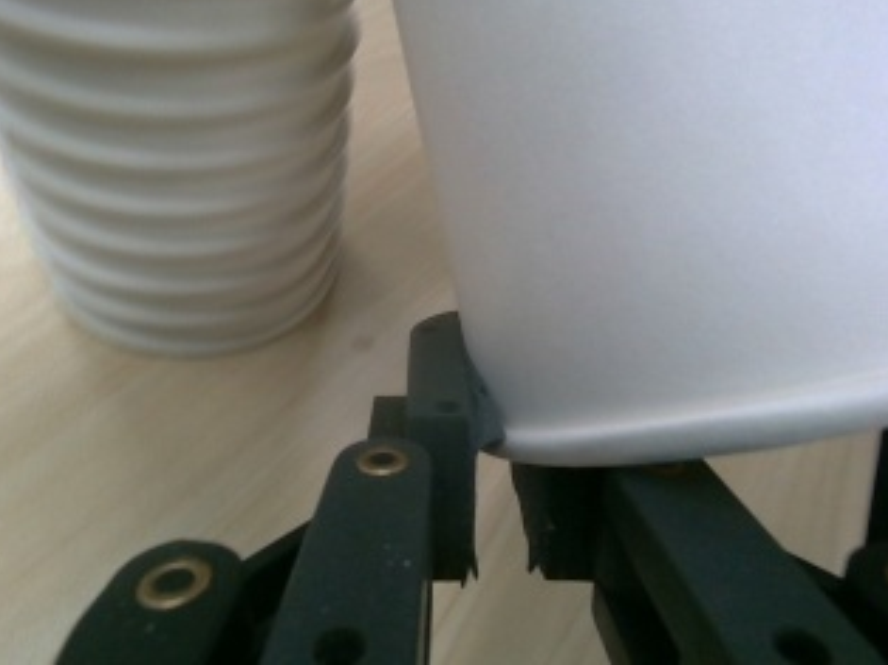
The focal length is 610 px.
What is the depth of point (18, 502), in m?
0.138
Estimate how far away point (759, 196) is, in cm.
6.2
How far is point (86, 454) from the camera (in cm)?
14.8
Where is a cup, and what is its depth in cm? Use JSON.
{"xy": [162, 94], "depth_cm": 11.6}
